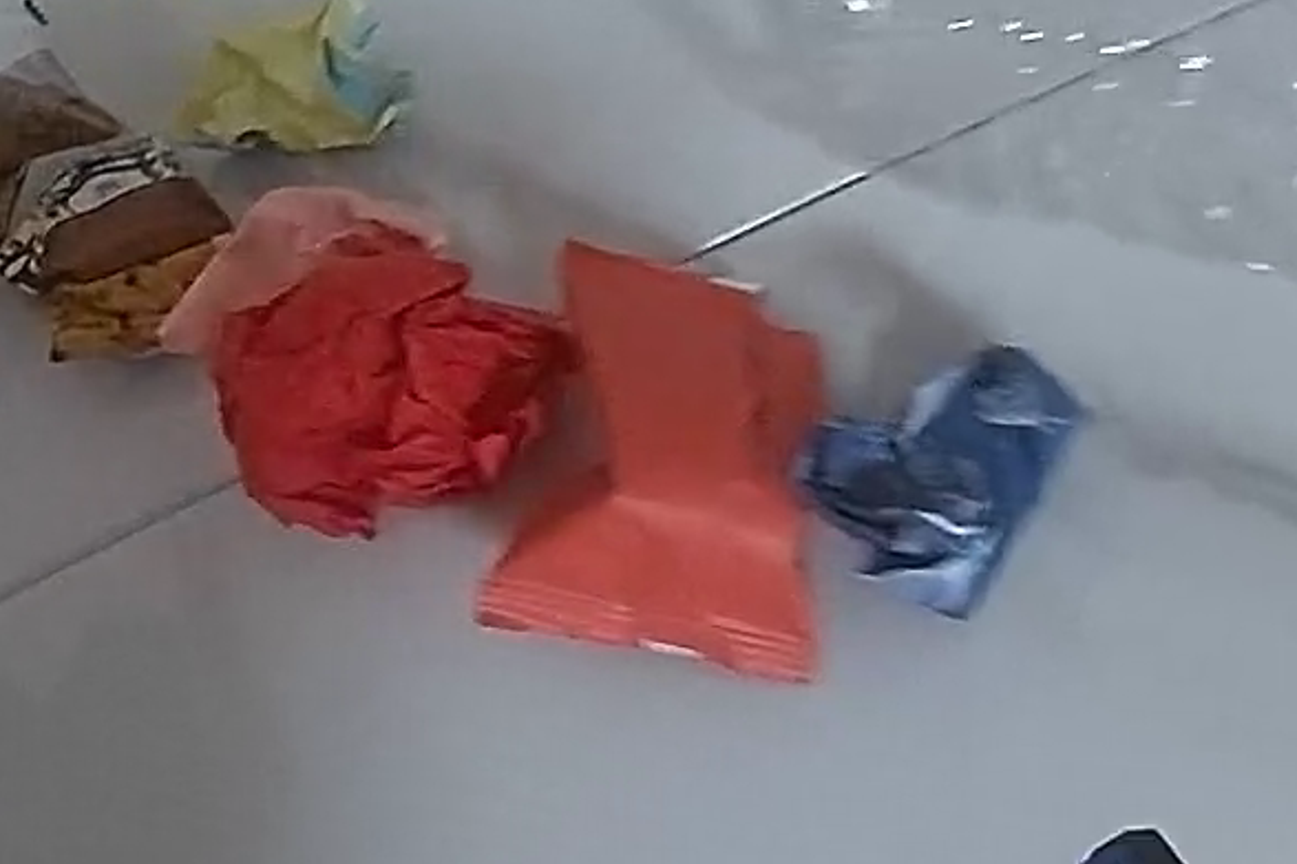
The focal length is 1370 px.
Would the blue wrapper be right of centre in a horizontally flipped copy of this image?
no

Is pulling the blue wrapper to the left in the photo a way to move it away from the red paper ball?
no

